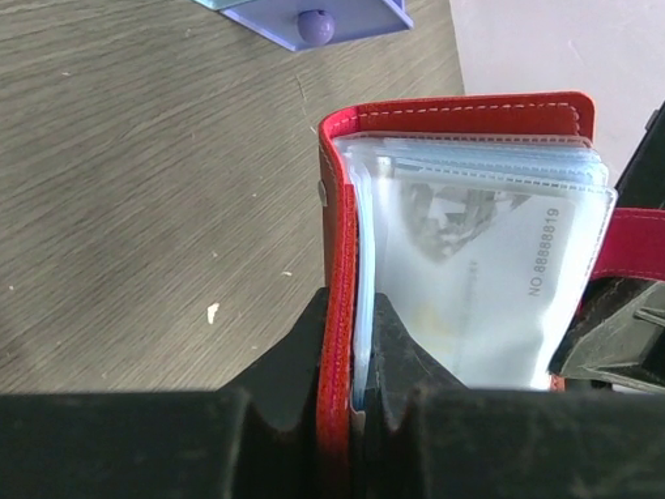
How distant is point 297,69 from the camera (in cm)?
34.3

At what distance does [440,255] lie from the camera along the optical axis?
134 mm

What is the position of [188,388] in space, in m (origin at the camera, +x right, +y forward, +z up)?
(-0.063, 0.254, -0.061)

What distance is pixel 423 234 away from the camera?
0.433ft

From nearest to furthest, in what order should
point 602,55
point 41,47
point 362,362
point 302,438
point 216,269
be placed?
point 302,438 → point 362,362 → point 41,47 → point 216,269 → point 602,55

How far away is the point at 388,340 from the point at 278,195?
22.8cm

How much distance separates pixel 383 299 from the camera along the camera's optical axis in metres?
0.130

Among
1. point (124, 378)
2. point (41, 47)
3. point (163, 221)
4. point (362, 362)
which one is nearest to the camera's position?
point (362, 362)

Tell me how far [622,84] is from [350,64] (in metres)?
0.387

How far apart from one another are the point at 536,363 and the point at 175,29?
0.209 m

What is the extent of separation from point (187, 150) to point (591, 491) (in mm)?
249

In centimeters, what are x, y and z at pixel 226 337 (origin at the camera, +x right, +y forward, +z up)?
(-5.1, 27.8, -4.3)

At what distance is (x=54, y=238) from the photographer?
20.0 centimetres

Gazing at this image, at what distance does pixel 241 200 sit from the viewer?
29.1 cm

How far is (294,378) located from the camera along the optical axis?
8.6cm

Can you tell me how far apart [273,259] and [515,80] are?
48.0 cm

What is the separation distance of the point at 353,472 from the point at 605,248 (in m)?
0.117

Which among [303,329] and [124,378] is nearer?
[303,329]

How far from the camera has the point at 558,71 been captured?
2.105ft

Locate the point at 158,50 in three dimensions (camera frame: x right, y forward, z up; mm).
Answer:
(-75, 244, 86)

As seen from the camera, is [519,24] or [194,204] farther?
[519,24]

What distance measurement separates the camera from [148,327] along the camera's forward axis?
9.27 inches

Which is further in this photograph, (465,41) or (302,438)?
(465,41)
